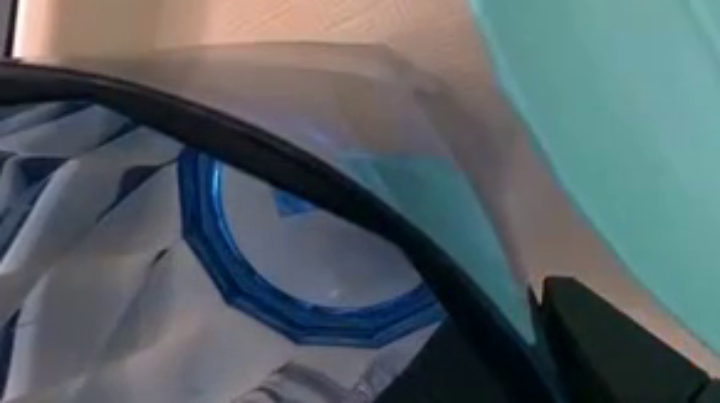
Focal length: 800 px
* **the spot at pixel <604, 174> camera depth (m):** 0.140
* **nearer of the spot at pixel <8, 33> and the spot at pixel <530, 1>:** spot at pixel <530, 1>
* **the spot at pixel <552, 347> distance to camera (m):** 0.086
* **the spot at pixel <666, 184> distance from viewpoint (m):** 0.141
* **deeper of the spot at pixel <676, 344> and the spot at pixel <600, 347>:** spot at pixel <676, 344>
